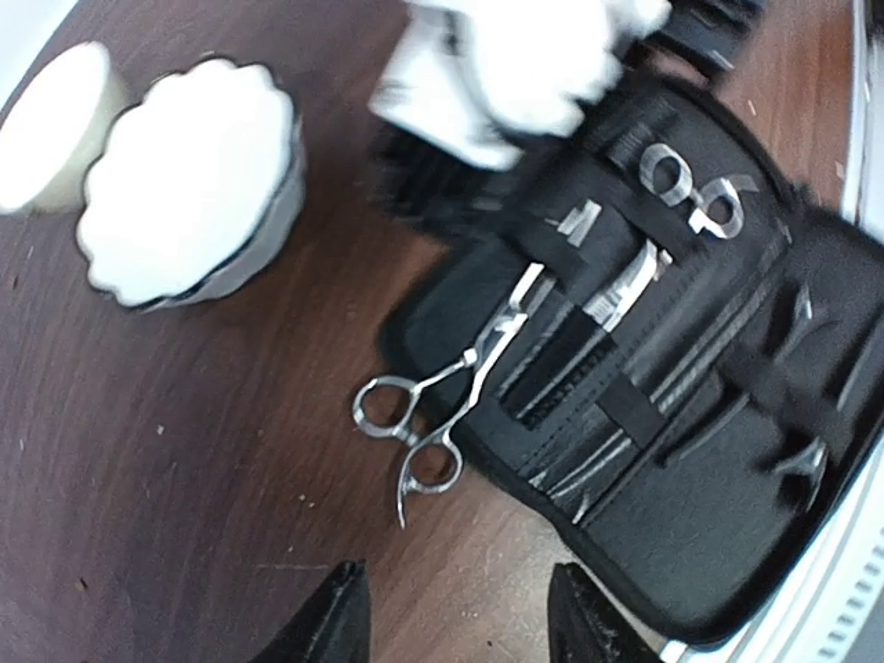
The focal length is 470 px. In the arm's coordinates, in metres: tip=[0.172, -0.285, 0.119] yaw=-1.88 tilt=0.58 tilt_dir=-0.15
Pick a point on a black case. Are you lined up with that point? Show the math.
Black case: at (692, 539)
Spot straight below the gripper: (484, 500)
Gap right in the image ≈ 0.100 m
Gap up in the image ≈ -0.025 m
Image right, in the arm's axes = (cos(yaw), sin(yaw)) = (cos(-1.88), sin(-1.88)) = (-0.304, -0.953)
Image up, in the arm's axes = (-sin(yaw), cos(yaw)) = (0.953, -0.304)
Move = gap right · image right + gap up · image up = 0.100 · (-0.304, -0.953) + (-0.025) · (0.953, -0.304) = (-0.054, -0.088) m
New position = tip + move = (0.172, -0.285) + (-0.054, -0.088) = (0.118, -0.373) m
Distance to move = √((-0.054)² + (-0.088)²) = 0.103 m
Lined up (within 0.02 m)? 0.103 ≥ 0.02, so no
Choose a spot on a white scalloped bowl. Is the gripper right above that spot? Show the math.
White scalloped bowl: at (195, 185)
Spot straight below the gripper: (484, 500)
Gap right in the image ≈ -0.132 m
Gap up in the image ≈ 0.140 m
Image right, in the arm's axes = (cos(yaw), sin(yaw)) = (cos(-1.88), sin(-1.88)) = (-0.304, -0.953)
Image up, in the arm's axes = (-sin(yaw), cos(yaw)) = (0.953, -0.304)
Move = gap right · image right + gap up · image up = -0.132 · (-0.304, -0.953) + 0.140 · (0.953, -0.304) = (0.174, 0.083) m
New position = tip + move = (0.172, -0.285) + (0.174, 0.083) = (0.346, -0.202) m
Distance to move = √(0.174² + 0.083²) = 0.193 m
Lined up (within 0.02 m)? 0.193 ≥ 0.02, so no
